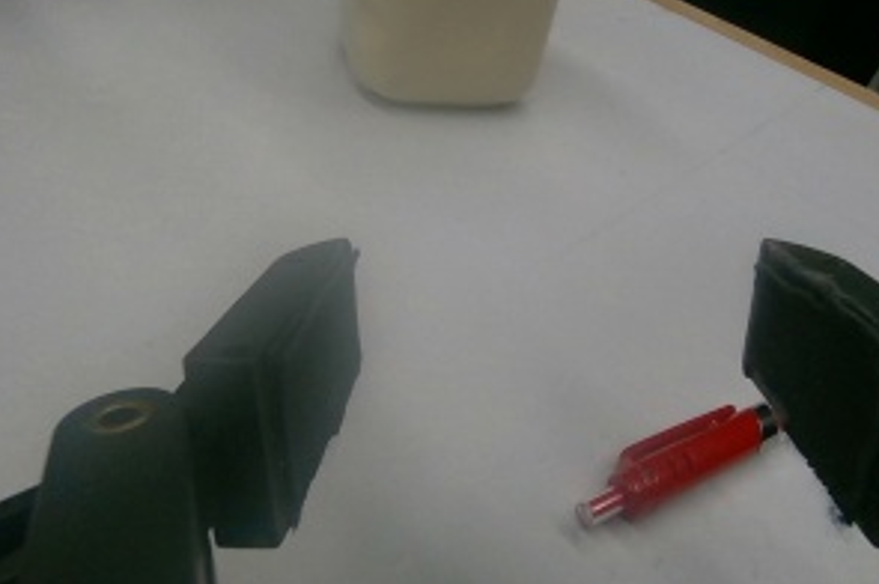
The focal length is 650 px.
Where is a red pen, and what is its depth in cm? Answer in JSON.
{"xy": [698, 448], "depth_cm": 15.8}
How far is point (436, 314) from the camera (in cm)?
18.9
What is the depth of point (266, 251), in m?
0.193
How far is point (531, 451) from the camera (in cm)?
16.0
